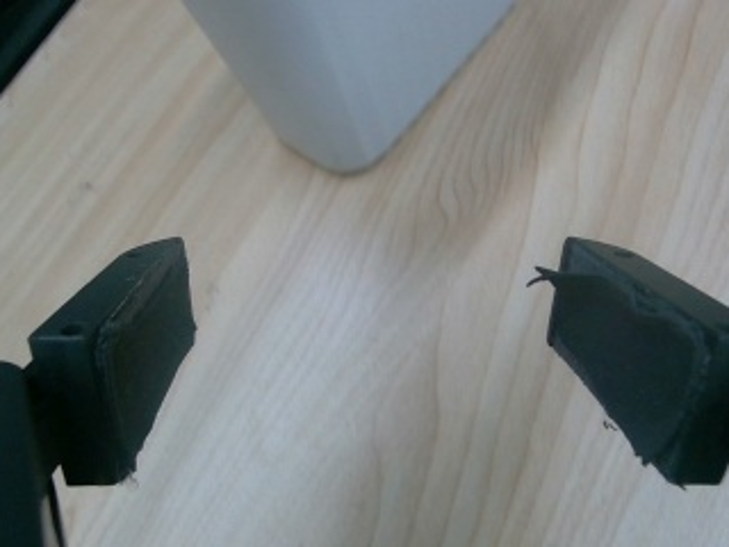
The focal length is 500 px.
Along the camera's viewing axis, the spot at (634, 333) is 0.083 meters out.
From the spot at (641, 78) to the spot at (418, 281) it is 0.128 meters.
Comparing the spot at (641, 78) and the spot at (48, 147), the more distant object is the spot at (48, 147).
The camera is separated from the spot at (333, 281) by 0.216 meters.
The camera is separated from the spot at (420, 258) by 0.210 meters.
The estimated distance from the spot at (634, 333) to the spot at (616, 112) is 0.163 meters.
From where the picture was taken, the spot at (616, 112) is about 0.213 meters away.
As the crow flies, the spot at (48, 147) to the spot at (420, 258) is 0.249 meters.
